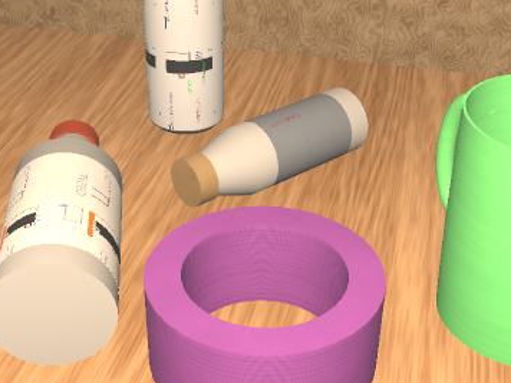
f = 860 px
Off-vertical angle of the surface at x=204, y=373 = 0 deg
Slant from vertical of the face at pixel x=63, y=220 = 78 deg
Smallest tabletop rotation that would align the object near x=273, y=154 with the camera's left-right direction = 40 deg
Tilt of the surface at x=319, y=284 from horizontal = 90 deg
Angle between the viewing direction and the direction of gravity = 58 deg
